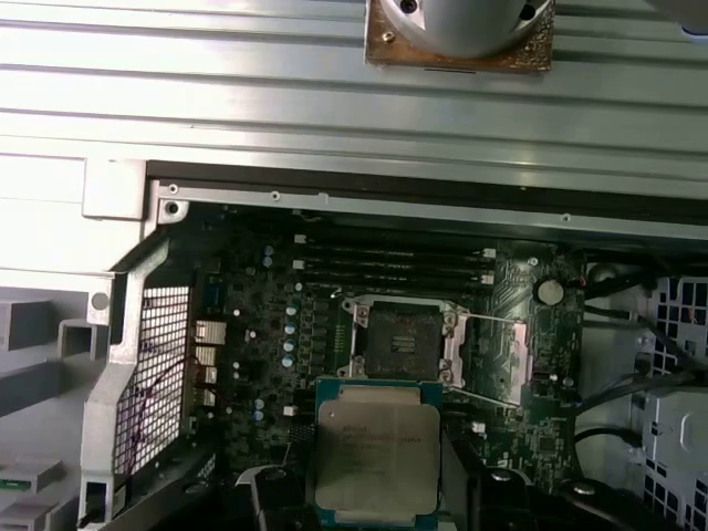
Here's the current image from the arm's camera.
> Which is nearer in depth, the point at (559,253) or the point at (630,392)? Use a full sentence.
Of the two, the point at (559,253) and the point at (630,392), the one nearest the camera is the point at (630,392).
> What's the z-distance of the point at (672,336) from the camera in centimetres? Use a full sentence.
The point at (672,336) is at a depth of 33.7 centimeters.
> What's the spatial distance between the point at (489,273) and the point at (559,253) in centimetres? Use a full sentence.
Taking depth into account, the point at (489,273) and the point at (559,253) are 6.4 centimeters apart.
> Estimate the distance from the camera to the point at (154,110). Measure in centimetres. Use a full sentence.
The distance between the lens and the point at (154,110) is 38.6 centimeters.
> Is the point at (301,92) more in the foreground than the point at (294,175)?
No.
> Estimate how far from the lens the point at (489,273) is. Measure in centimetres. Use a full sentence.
In camera coordinates, the point at (489,273) has a depth of 33.9 centimeters.
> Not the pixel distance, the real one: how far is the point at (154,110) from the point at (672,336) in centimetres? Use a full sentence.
The vector from the point at (154,110) to the point at (672,336) has a length of 46.8 centimeters.
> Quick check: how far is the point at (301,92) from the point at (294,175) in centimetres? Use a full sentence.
The point at (301,92) and the point at (294,175) are 20.8 centimeters apart.
